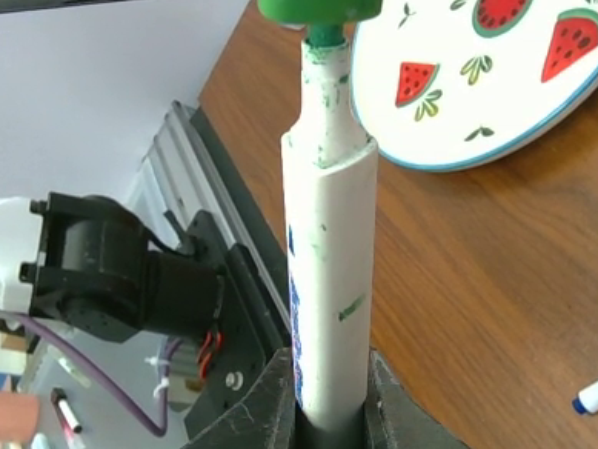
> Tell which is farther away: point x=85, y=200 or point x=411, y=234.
Point x=85, y=200.
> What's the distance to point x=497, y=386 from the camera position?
~276 mm.
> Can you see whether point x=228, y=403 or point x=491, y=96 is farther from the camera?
Point x=228, y=403.
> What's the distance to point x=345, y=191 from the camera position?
~78 mm.
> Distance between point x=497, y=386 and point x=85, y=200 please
~291 mm.
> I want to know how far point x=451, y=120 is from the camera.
~341 mm.
